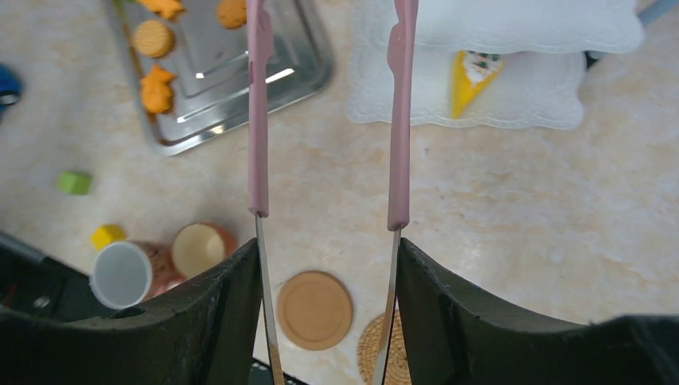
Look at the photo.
Q1. If you counted objects on each side of the photo's vertical midline, which side's count, left or right, would leave out the orange pastry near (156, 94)?
A1. right

Q2. If the image were flipped top to bottom before planning, on which side, right or left, would the orange pastry appear?
A2. left

